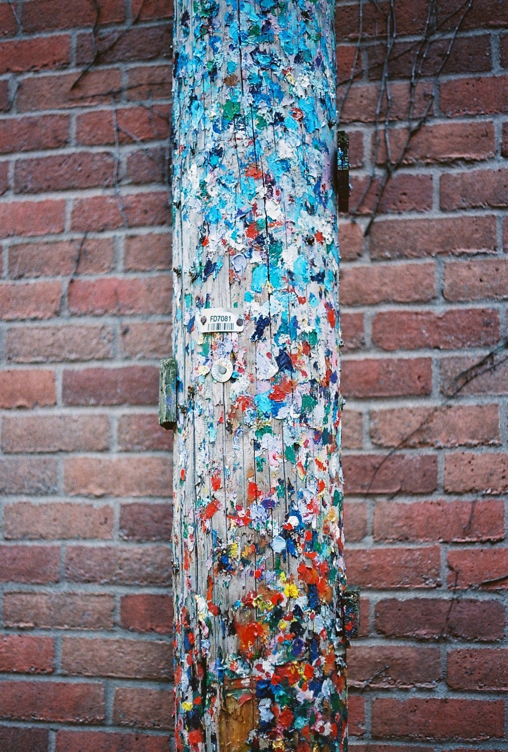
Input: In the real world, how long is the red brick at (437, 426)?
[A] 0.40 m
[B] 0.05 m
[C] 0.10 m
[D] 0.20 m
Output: [D]
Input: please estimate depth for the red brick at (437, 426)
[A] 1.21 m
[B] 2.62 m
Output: [A]
